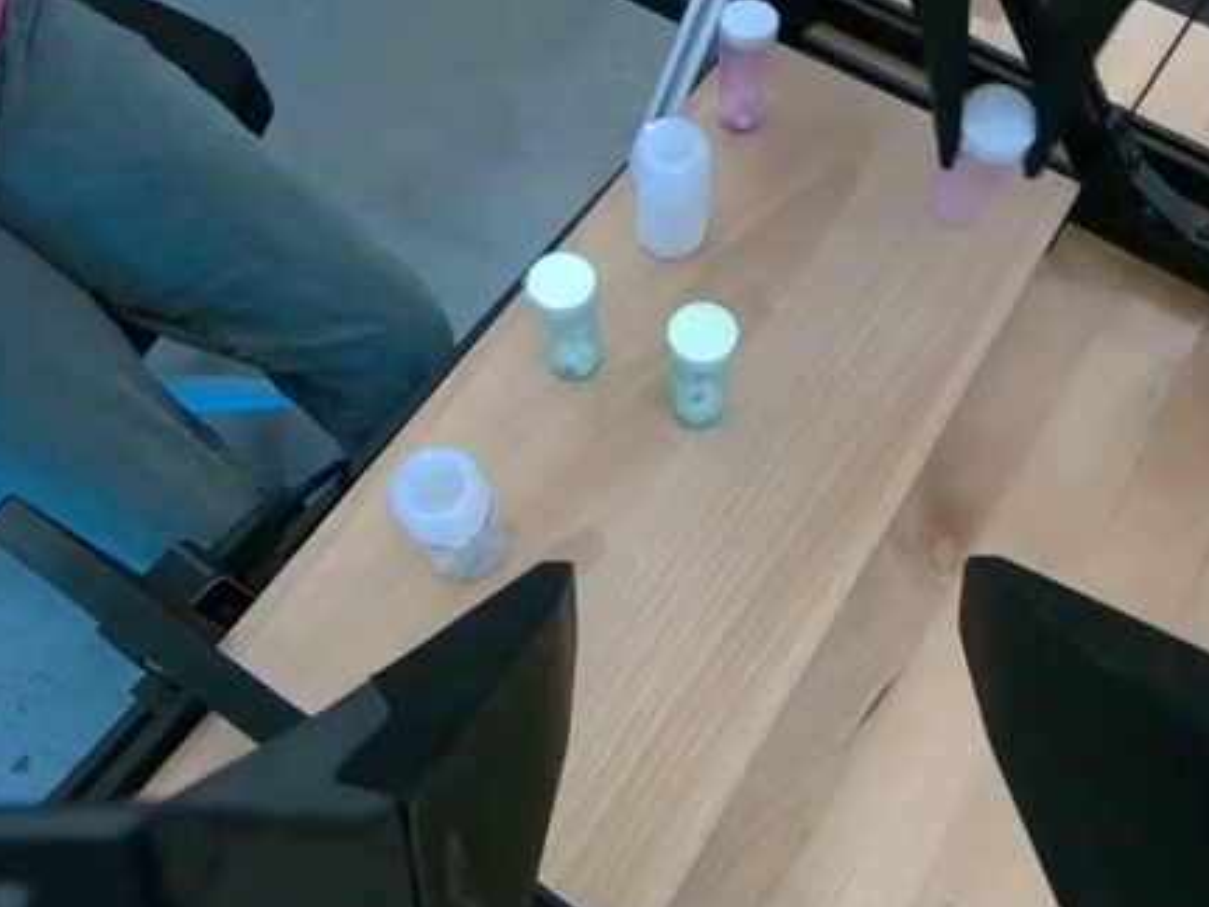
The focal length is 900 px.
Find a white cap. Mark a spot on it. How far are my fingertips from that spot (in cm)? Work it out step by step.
Where the fingertips would meet: pixel (794, 603), depth: about 10.9 cm
White cap: pixel (440, 499), depth: about 30.8 cm
Ahead = object depth - fingertip depth = 30.8 - 10.9 = 19.9 cm
Right of the fingertips: about -10.2 cm
Down from the fingertips: about -0.2 cm
Total distance = sqrt(ahead^2 + right^2 + down^2) = sqrt(19.9^2 + (-10.2)^2 + (-0.2)^2) = 22.4 cm
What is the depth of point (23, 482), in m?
0.695
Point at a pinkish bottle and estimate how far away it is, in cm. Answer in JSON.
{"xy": [751, 20], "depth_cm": 41.0}
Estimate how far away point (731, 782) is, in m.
0.332
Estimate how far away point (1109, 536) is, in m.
0.424
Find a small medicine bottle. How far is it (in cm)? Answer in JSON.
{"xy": [703, 326], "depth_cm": 34.0}
